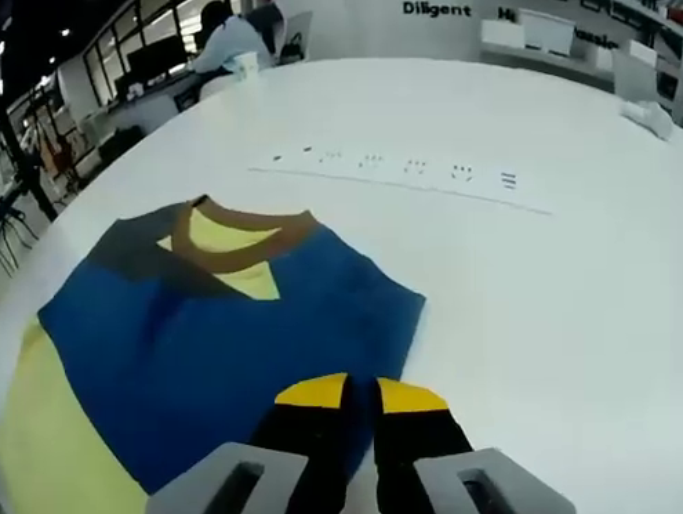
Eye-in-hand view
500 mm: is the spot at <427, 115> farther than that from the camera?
no

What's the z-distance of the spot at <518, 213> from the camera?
Its depth is about 194 mm.

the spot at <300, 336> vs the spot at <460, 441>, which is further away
My answer is the spot at <300, 336>.

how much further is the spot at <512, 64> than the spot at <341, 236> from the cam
It's 1265 mm farther away.

